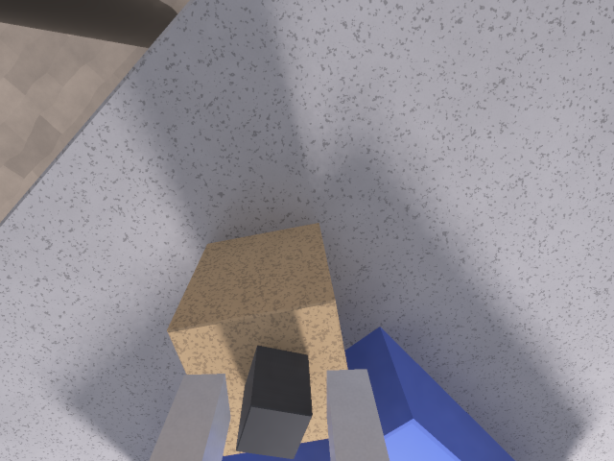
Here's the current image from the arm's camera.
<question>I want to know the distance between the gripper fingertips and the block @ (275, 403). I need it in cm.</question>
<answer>0.3</answer>
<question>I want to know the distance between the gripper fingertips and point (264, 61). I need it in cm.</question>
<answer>14.8</answer>
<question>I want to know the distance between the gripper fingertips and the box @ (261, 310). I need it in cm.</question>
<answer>3.1</answer>
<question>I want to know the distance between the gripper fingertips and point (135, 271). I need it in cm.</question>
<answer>13.7</answer>
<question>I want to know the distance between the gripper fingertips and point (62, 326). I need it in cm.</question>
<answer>18.4</answer>
